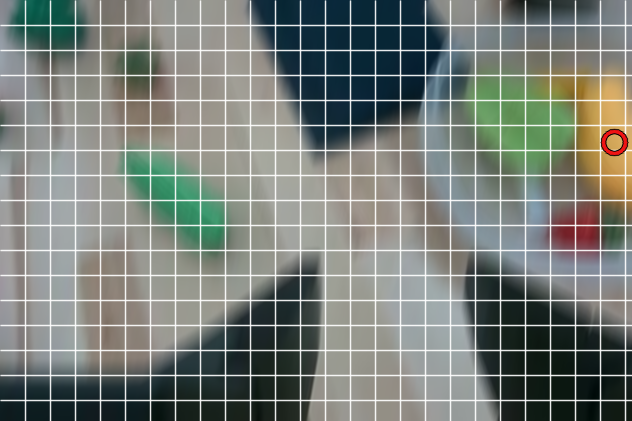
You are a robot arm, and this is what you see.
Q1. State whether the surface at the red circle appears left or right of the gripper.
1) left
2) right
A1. 2

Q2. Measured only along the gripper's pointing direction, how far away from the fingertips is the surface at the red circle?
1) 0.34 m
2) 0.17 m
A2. 2

